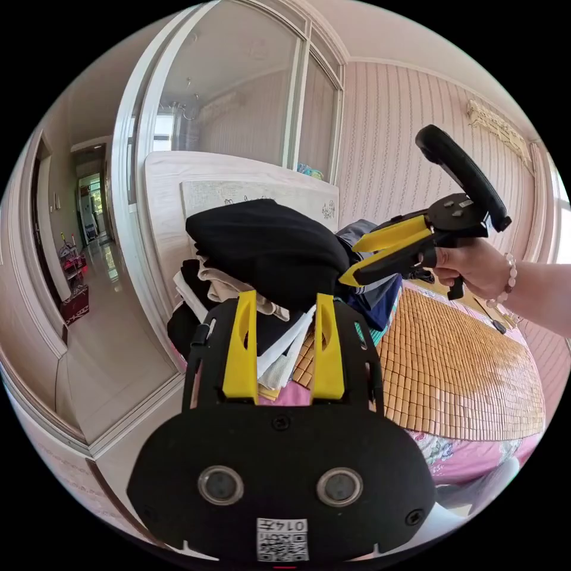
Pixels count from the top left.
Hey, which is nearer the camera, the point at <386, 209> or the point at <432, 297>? The point at <432, 297>
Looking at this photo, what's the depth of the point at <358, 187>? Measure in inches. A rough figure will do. 72 inches
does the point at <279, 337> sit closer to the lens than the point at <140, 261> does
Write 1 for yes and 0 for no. 1
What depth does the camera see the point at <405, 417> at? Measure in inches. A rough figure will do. 13 inches
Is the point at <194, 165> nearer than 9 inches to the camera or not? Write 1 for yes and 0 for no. 0
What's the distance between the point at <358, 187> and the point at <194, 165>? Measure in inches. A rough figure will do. 82 inches
